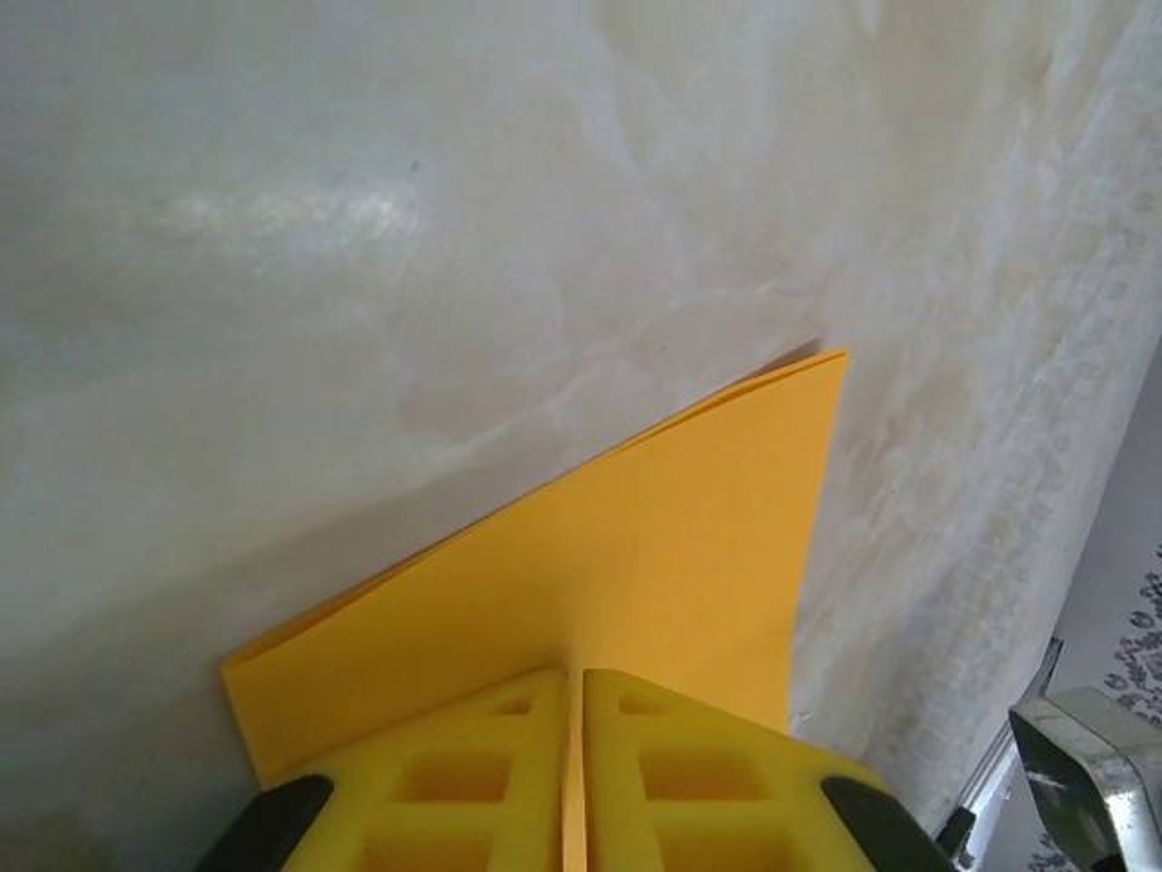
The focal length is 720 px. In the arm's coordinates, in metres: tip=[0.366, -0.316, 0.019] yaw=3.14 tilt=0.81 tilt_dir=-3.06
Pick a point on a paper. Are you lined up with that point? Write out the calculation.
Paper: at (650, 564)
Going straight down, the gripper lands at: (562, 694)
Gap right in the picture ≈ 0.017 m
Gap up in the picture ≈ 0.014 m
Picture right, in the arm's axes = (cos(yaw), sin(yaw)) = (cos(3.14), sin(3.14)) = (-1.000, 0.002)
Picture up, in the arm's axes = (-sin(yaw), cos(yaw)) = (-0.002, -1.000)
Move = gap right · picture right + gap up · picture up = 0.017 · (-1.000, 0.002) + 0.014 · (-0.002, -1.000) = (-0.017, -0.014) m
Goal = tip + move = (0.366, -0.316) + (-0.017, -0.014) = (0.349, -0.330) m
Distance to move = √((-0.017)² + (-0.014)²) = 0.022 m
Lined up (within 0.02 m)? 0.022 ≥ 0.02, so no
